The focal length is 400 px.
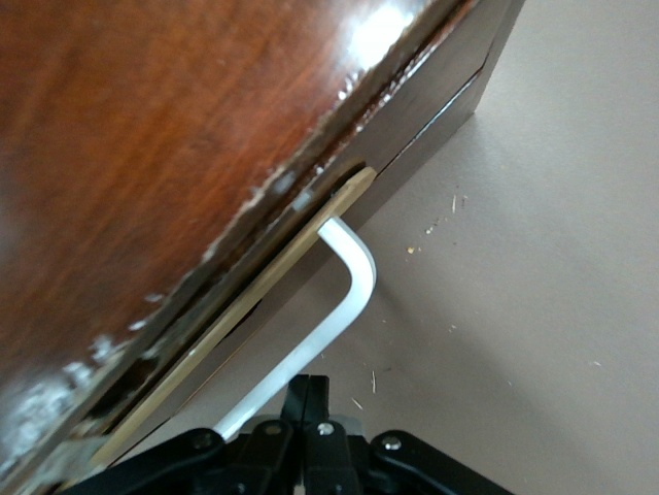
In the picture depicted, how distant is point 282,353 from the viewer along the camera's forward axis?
315 mm

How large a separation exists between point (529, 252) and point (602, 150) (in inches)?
3.05

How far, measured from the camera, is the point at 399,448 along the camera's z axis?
0.349 feet

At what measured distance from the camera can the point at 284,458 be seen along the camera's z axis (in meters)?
0.11

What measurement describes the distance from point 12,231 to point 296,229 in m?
0.07

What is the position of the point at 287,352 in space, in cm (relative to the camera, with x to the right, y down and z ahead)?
(-3.5, 7.9, 31.4)

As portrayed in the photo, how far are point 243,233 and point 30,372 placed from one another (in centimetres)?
7.0

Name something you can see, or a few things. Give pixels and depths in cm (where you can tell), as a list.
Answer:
- white loop handle (362, 275)
- brass plate (256, 298): 14.4 cm

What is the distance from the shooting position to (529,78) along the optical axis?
25.6cm

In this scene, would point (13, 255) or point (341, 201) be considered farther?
point (341, 201)

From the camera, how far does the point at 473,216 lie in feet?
0.89

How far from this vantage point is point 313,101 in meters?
0.08

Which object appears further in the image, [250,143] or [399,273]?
[399,273]

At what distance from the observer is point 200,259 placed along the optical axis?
9.0 centimetres

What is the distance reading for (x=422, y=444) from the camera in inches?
4.31

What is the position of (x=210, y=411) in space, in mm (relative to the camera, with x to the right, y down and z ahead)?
(-104, 135, 337)

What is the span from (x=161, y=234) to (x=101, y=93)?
3.5 cm
